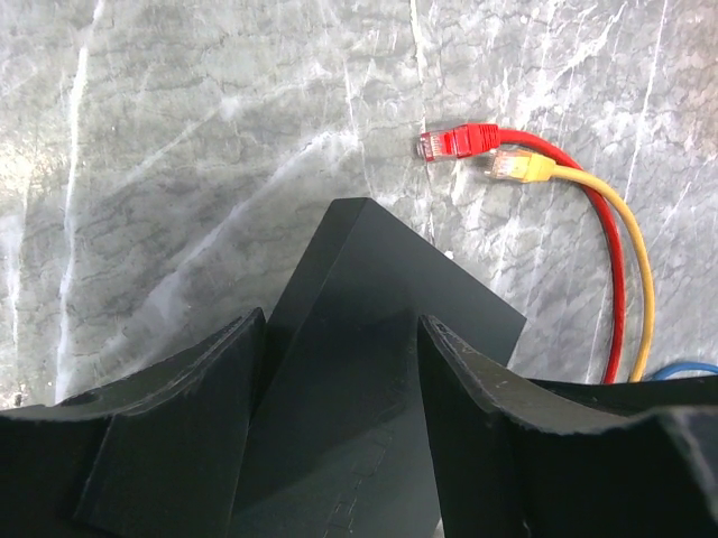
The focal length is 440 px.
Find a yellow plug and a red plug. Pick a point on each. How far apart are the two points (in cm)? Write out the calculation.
Yellow plug: at (519, 165), depth ~ 19.8 cm
Red plug: at (465, 140), depth ~ 18.6 cm
Gap in the image plane ~ 2.9 cm
Depth gap = 19.8 - 18.6 = 1.2 cm
Total distance = sqrt(gap in the image plane**2 + depth gap**2) = sqrt(2.9**2 + 1.2**2) = 3.1 cm
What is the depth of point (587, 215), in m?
0.257
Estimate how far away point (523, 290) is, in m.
0.233
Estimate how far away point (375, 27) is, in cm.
16.8
